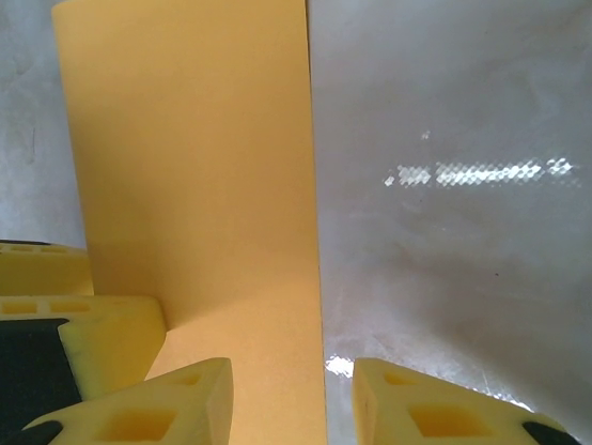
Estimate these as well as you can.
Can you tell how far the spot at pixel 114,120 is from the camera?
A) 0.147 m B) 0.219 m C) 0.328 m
A
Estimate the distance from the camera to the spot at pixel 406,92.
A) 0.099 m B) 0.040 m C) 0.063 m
A
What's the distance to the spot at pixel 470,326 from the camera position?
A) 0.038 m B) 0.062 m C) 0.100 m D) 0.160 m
C
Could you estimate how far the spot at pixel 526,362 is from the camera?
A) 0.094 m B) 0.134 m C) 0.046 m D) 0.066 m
A
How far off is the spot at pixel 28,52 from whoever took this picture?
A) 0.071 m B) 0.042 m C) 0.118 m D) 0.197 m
D
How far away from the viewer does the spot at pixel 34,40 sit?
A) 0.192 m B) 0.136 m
A
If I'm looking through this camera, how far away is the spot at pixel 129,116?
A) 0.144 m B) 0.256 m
A
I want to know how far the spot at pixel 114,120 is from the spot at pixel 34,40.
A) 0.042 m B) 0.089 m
B
